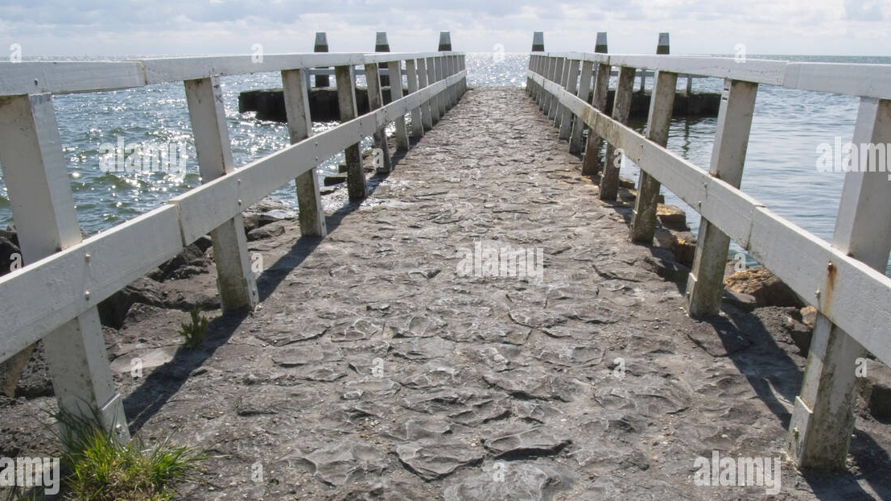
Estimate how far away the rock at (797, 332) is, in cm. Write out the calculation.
Edges: (812, 308), (803, 356)
Actual span ≈ 30.0 cm
Apparent span = √((812 - 803)² + (356 - 308)²) = 49 px
Focal length ≈ 740 px
Distance from the camera = focal length · actual span / apparent span = 740 · 30.0 / 49 = 453.1 cm
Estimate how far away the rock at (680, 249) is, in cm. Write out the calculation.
Edges: (689, 231), (689, 268)
Actual span ≈ 34.2 cm
Apparent span = 268 - 231 = 37 px
Distance from the camera = focal length · actual span / apparent span = 740 · 34.2 / 37 = 684.0 cm
